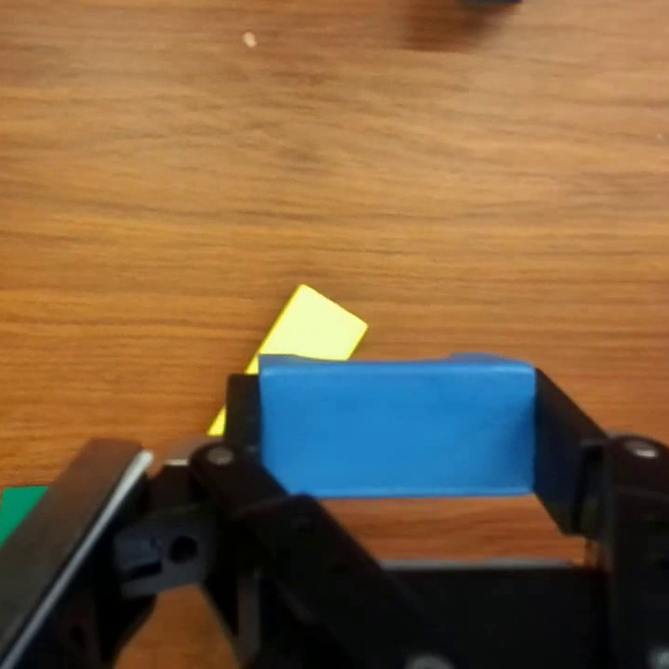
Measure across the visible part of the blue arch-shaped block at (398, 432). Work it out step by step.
True size ≈ 3.1 cm
Opposite edges: (397, 362), (399, 497)
Size in pixels = √((399 − 397)² + (497 − 362)²) = 135 px
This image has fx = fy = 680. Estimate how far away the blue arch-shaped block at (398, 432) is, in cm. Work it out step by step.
Depth = focal length × true size ÷ size in pixels = 680 × 3.1 ÷ 135 = 15.6 cm
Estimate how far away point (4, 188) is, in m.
0.263
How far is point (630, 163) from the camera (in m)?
0.273
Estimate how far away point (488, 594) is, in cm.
9.1
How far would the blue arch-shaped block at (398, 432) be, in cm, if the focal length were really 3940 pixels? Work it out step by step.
Depth = focal length × true size ÷ size in pixels = 3940 × 3.1 ÷ 135 = 90.5 cm
